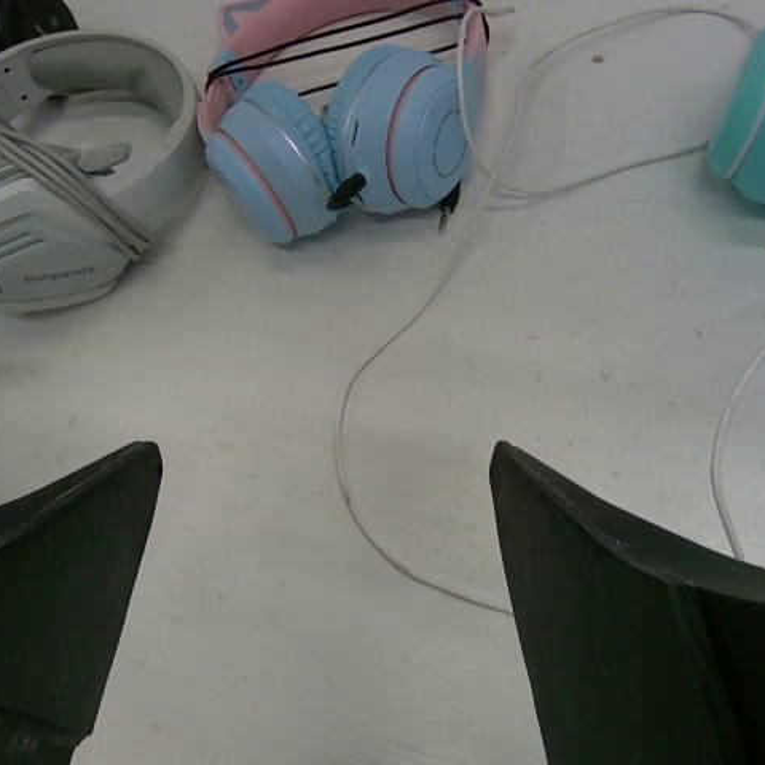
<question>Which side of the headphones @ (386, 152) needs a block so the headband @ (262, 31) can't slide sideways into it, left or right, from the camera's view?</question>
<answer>left</answer>
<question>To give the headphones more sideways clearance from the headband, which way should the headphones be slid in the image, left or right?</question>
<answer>right</answer>
